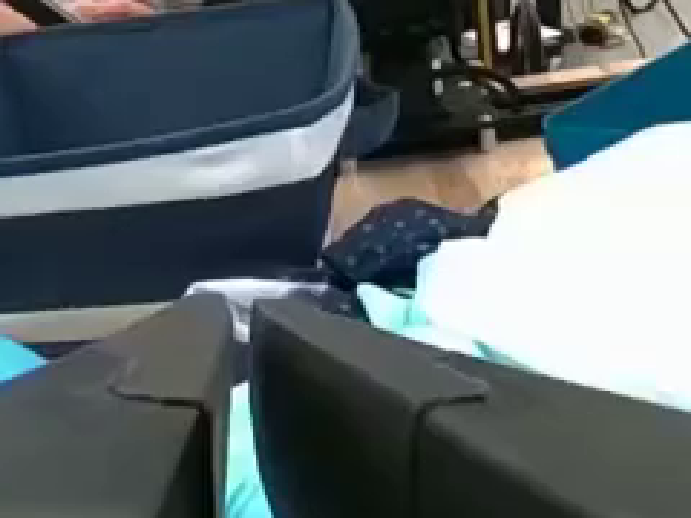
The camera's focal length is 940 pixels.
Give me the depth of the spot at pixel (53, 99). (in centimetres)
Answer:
69.5 centimetres
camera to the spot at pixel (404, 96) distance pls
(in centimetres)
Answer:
77.1 centimetres
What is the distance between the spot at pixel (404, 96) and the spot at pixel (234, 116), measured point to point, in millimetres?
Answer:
149 millimetres
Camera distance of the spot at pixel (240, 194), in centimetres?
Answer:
47.2 centimetres
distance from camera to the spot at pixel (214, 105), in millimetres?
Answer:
699 millimetres
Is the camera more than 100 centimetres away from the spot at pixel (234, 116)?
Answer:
No
